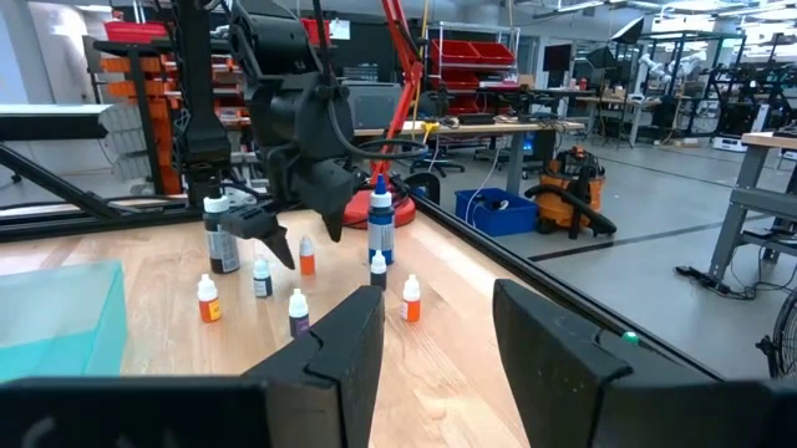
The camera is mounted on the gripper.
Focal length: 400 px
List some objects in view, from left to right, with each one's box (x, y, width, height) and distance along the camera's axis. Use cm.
- teal plastic container: [0, 261, 127, 120], 38.0 cm
- wooden workbench: [0, 212, 528, 236], 33.6 cm
- red storage bin: [105, 21, 62, 23], 220.2 cm
- wooden workbench: [355, 121, 229, 74], 262.2 cm
- blue bottle: [367, 174, 28, 91], 51.4 cm
- red storage bin: [432, 40, 47, 23], 354.4 cm
- red storage bin: [432, 71, 47, 19], 360.6 cm
- red storage bin: [448, 97, 30, 19], 333.3 cm
- blue plastic bin: [455, 188, 83, 48], 294.6 cm
- red storage bin: [471, 42, 43, 23], 367.0 cm
- orange vacuum cleaner: [524, 146, 92, 93], 284.2 cm
- wooden workbench: [575, 96, 85, 50], 495.2 cm

